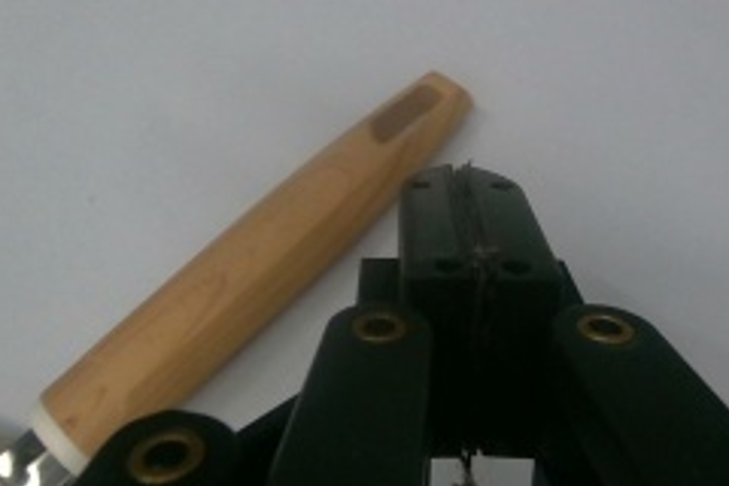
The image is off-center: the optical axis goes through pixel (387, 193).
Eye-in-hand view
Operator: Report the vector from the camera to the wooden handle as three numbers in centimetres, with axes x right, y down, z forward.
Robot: (-3.5, 2.3, 13.7)
